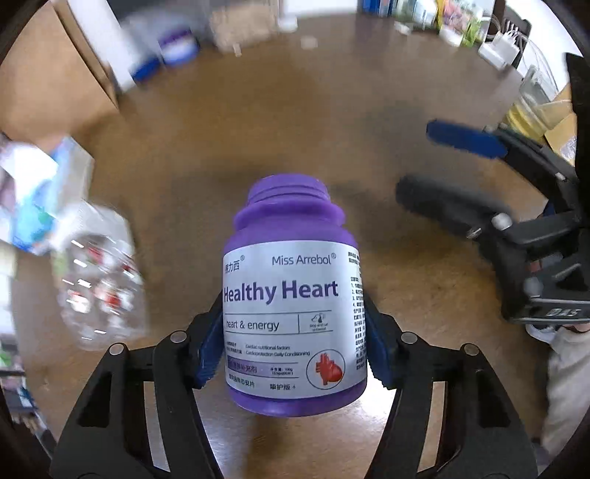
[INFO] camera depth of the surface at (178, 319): 5.4 inches
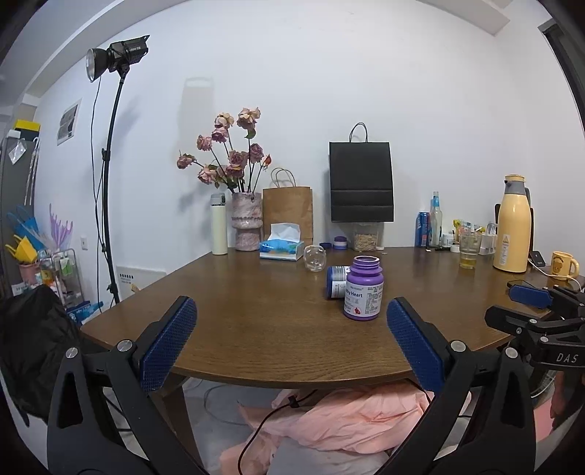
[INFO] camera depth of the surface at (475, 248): 20.9 inches
